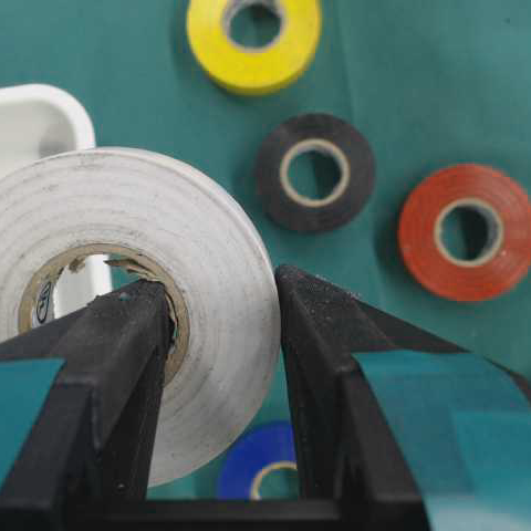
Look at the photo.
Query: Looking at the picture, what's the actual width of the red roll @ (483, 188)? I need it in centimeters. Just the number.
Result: 7.5
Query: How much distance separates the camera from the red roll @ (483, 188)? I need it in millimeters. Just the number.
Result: 387
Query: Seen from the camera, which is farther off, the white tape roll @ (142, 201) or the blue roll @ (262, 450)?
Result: blue roll
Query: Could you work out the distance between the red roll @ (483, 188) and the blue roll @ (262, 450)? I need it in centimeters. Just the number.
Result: 18.9
